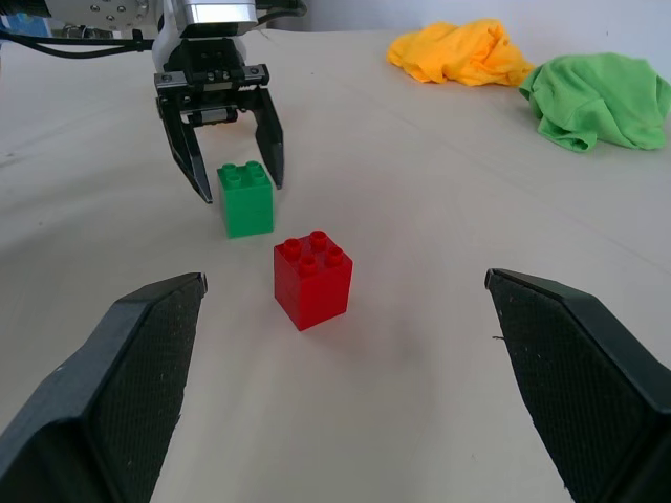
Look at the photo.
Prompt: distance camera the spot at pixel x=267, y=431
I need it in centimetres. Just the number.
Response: 17.9

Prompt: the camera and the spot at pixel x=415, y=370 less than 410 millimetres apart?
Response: Yes

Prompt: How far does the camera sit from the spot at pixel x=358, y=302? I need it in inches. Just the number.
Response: 9.6

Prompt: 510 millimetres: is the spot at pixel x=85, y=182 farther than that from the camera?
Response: No

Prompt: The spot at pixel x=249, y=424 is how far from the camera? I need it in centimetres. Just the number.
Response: 18.1

